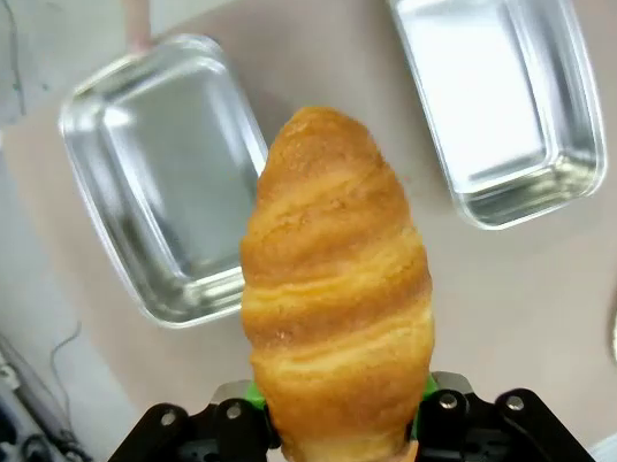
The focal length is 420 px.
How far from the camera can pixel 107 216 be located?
0.880 ft

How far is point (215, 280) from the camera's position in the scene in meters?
0.33

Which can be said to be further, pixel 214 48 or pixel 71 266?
pixel 71 266

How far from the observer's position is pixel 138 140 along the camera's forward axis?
30.1 cm

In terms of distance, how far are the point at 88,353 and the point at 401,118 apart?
4.900 ft

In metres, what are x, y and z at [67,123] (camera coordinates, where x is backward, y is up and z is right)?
(-0.242, 0.073, -0.161)

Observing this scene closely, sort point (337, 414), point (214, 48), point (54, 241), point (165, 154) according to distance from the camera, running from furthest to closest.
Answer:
point (54, 241)
point (165, 154)
point (214, 48)
point (337, 414)

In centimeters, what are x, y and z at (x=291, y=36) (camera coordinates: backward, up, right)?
(-28.2, 14.2, -1.2)

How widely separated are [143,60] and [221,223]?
13.9cm

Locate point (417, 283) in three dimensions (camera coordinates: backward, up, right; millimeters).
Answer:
(-104, -13, 28)

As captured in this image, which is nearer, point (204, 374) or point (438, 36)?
point (438, 36)

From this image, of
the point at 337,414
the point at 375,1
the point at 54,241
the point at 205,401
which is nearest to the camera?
the point at 337,414

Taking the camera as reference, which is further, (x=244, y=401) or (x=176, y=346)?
(x=176, y=346)

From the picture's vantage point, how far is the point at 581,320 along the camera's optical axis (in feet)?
1.17

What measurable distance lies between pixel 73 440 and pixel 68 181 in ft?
5.84

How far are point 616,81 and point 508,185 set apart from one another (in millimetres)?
155

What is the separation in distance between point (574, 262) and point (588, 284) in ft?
0.11

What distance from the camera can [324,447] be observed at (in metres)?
0.10

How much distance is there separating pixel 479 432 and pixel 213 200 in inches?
10.38

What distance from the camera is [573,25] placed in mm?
227

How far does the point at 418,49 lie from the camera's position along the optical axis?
28.1cm

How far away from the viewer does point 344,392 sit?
9.9 cm

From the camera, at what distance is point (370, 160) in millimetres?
106
